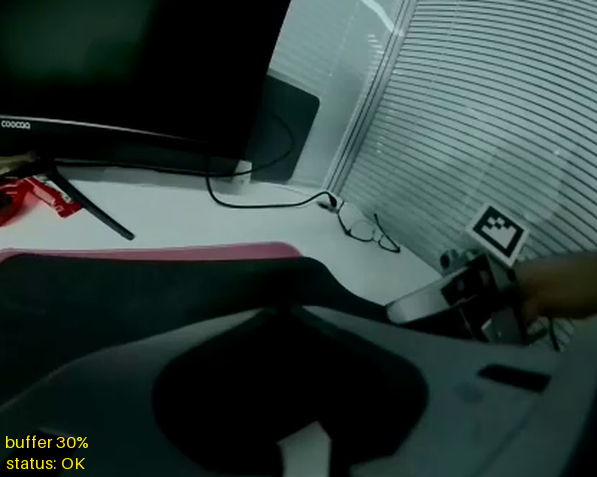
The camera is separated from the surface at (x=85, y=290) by 5.8 inches.
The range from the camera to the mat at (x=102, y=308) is 5.8 inches.
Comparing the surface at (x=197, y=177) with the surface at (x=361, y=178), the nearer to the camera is the surface at (x=197, y=177).
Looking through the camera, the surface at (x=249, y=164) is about 18.7 inches away.
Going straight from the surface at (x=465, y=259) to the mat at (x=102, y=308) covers 14.5 inches.
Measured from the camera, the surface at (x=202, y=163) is 16.5 inches away.
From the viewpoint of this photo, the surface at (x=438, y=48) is 16.8 inches away.
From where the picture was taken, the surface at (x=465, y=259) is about 8.8 inches away.
